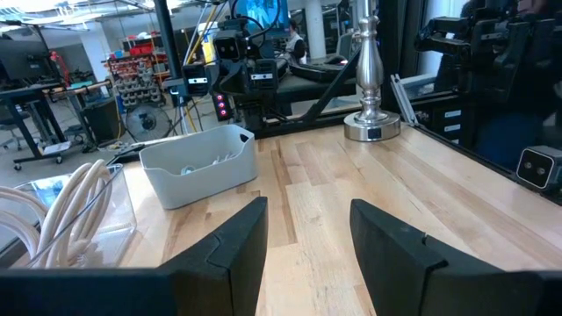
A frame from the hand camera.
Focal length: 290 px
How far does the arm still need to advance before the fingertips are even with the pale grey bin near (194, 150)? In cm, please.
34.8 centimeters
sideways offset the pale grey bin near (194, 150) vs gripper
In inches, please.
left 6.2 inches
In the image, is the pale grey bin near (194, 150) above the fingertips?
yes
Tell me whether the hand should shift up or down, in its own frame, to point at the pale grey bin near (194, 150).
down
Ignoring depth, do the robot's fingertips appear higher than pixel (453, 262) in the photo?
yes
